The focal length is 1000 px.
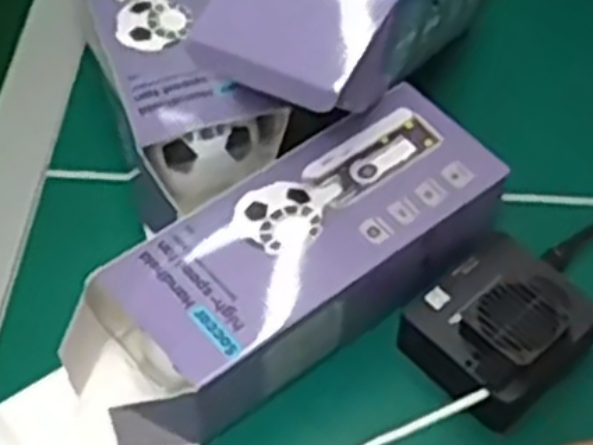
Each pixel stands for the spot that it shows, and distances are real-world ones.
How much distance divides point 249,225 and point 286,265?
0.029m

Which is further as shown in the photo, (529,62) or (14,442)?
(529,62)

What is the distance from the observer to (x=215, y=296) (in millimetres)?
449

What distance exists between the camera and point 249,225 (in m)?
0.472

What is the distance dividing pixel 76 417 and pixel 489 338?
0.201m

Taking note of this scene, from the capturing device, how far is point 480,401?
46.1 centimetres

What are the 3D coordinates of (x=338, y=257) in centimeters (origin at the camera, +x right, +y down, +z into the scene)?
(2.0, 1.6, 46.2)

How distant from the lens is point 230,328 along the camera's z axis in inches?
17.26

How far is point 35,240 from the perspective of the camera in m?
0.552

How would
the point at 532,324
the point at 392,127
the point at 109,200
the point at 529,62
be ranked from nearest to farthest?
the point at 532,324
the point at 392,127
the point at 109,200
the point at 529,62

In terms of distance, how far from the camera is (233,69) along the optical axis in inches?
18.21

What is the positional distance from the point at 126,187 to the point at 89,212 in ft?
0.081

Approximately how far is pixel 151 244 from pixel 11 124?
0.169m

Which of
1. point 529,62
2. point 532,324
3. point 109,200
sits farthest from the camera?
point 529,62

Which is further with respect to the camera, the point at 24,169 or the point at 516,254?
the point at 24,169

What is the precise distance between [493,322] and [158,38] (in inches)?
9.32

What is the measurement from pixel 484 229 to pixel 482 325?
77mm

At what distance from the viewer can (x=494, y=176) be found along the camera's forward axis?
0.490 meters

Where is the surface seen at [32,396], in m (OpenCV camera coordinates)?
(-0.126, 0.084, 0.489)

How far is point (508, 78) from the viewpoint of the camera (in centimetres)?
68.3

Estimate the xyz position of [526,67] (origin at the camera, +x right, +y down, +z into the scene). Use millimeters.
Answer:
(157, -106, 672)

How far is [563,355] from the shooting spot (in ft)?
1.515

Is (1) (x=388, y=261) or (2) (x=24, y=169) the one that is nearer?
(1) (x=388, y=261)
